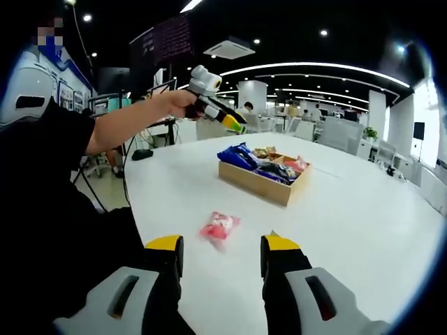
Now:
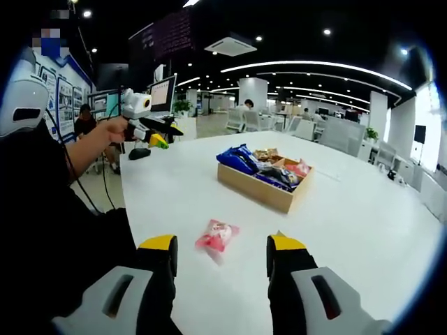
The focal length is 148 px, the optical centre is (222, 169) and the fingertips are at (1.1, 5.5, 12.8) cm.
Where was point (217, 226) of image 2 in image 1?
[219, 216]
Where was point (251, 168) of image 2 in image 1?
[250, 164]
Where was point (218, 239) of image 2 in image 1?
[220, 228]
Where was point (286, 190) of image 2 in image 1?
[284, 184]
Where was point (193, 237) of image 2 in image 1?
[196, 228]
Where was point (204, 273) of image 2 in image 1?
[207, 262]
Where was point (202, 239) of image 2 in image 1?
[205, 228]
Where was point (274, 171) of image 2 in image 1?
[273, 166]
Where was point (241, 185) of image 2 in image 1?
[241, 181]
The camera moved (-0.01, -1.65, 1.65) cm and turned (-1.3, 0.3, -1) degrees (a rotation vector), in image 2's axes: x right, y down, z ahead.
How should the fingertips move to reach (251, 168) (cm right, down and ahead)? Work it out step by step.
In image 1: (250, 164)
Lens distortion: small
Without the rotation = (250, 164) rotated by (1.3, -0.3, 1) degrees = (249, 161)
Shift in y = 161 − 168 = -7 px, too small to triangulate
Estimated depth ≈ 34.6 cm
Right of the camera = (x − centre x) × depth / focal length = (251 − 222) × 34.6 / 148 = 6.8 cm
Down from the camera = (y − centre y) × depth / focal length = (168 − 169) × 34.6 / 148 = -0.2 cm
Offset = (right, down, depth) − fingertips = (6.8, -0.2, 34.6) − (1.1, 5.5, 12.8) = (5.7, -5.7, 21.8) cm
If I closed now, would that point be between the fingertips? no
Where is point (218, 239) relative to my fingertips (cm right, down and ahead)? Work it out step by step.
In image 1: (220, 228)
Lens distortion: too large to triangulate
Estimated depth ≈ 18.7 cm
Right of the camera ≈ -0.6 cm
Down from the camera ≈ 9.7 cm
Offset = (right, down, depth) − fingertips = (-0.6, 9.7, 18.7) − (1.1, 5.5, 12.8) = (-1.7, 4.2, 5.9) cm
If I closed now, would that point be between the fingertips? no
